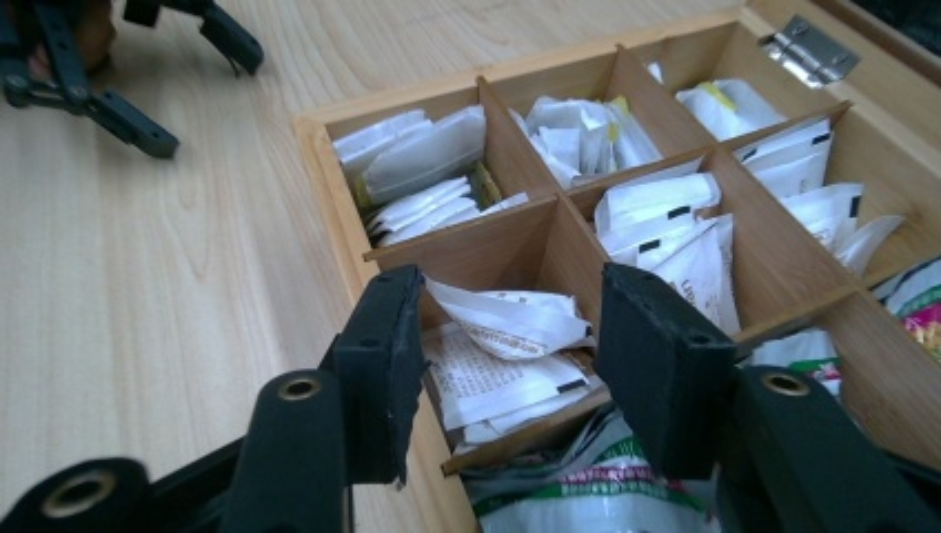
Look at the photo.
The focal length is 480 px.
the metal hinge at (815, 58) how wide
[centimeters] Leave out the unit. 2.1
